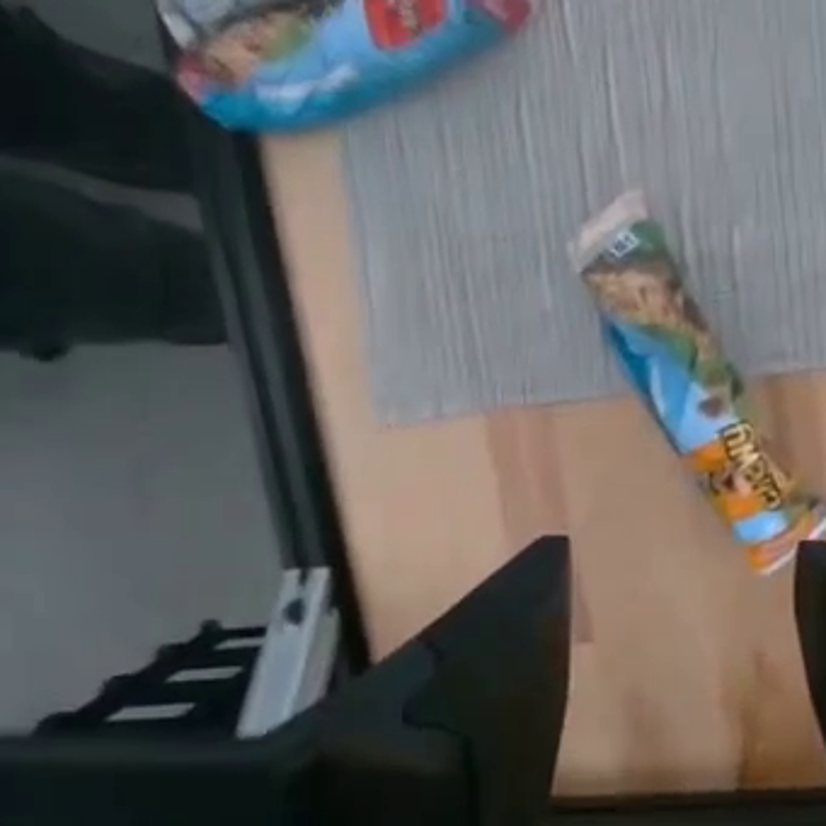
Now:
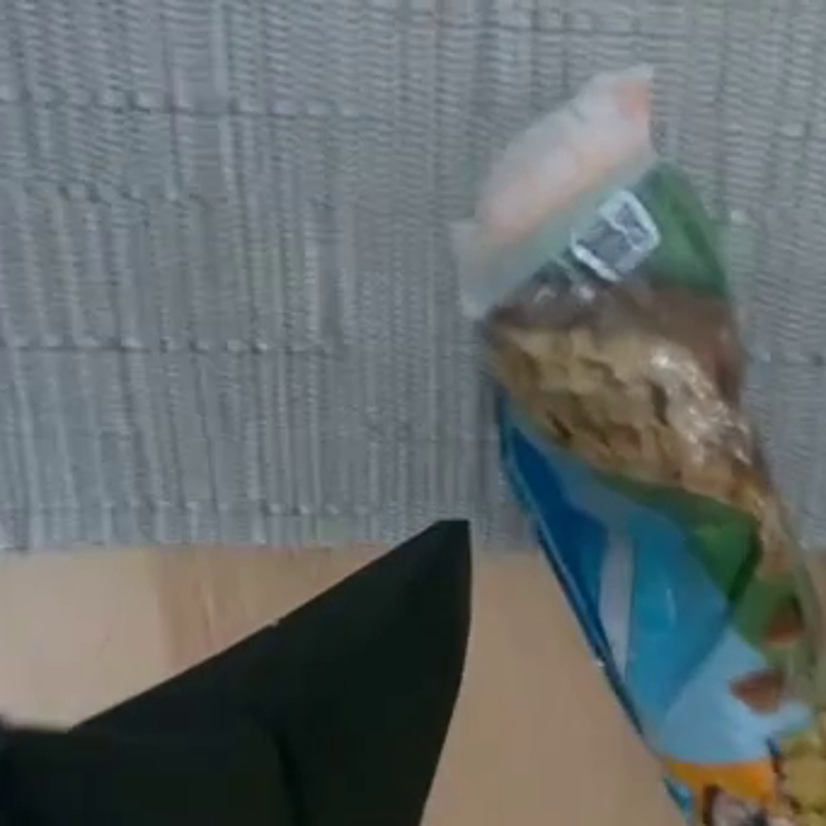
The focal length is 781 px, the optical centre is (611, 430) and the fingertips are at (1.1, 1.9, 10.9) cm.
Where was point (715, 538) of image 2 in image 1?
[678, 346]
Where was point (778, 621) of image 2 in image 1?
[712, 377]
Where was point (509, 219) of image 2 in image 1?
[586, 243]
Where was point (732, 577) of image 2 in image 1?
[689, 361]
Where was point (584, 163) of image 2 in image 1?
[611, 223]
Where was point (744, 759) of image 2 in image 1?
[710, 441]
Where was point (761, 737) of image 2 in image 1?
[715, 430]
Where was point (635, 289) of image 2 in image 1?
[629, 258]
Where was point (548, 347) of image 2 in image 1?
[601, 279]
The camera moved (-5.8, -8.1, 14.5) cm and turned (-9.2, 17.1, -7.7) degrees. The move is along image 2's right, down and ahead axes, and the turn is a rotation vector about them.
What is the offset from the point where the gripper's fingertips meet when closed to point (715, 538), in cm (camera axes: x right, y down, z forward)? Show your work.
Same point in image 1: (678, 346)
Lens distortion: small
Corrected for the turn = (678, 346) rotated by (9.2, -17.1, 7.7) degrees = (461, 207)
Parallax in y = 207 - 538 = -331 px
Pixels from centre = 207 - 430 = -223 px
Depth = (focal length × move down - pixels from centre × move ahead) / parallax = (781 × (-8.1) - (-223) × 14.5) / (-331) = (-6326.1 - (-3233.5)) / (-331) = -3092.6 / (-331) = 9.3 cm
Right of the camera = (x - centre x) × depth / focal length = (715 - 611) × 9.3 / 781 = 1.2 cm
Down from the camera = (y - centre y) × depth / focal length = (538 - 430) × 9.3 / 781 = 1.3 cm
Offset = (right, down, depth) - fingertips = (1.2, 1.3, 9.3) - (1.1, 1.9, 10.9) = (0.1, -0.6, -1.6) cm
Between the fingers? maybe
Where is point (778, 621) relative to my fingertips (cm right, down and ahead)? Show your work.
Same point in image 1: (712, 377)
Lens distortion: small
Corrected for the turn = (712, 377) rotated by (9.2, -17.1, 7.7) degrees = (492, 246)
Parallax in y = 246 - 621 = -375 px
Pixels from centre = 246 - 430 = -184 px
Depth = (focal length × move down - pixels from centre × move ahead) / parallax = (781 × (-8.1) - (-184) × 14.5) / (-375) = (-6326.1 - (-2668)) / (-375) = -3658.1 / (-375) = 9.8 cm
Right of the camera = (x - centre x) × depth / focal length = (778 - 611) × 9.8 / 781 = 2.1 cm
Down from the camera = (y - centre y) × depth / focal length = (621 - 430) × 9.8 / 781 = 2.4 cm
Offset = (right, down, depth) - fingertips = (2.1, 2.4, 9.8) - (1.1, 1.9, 10.9) = (1.0, 0.5, -1.1) cm
Between the fingers? yes
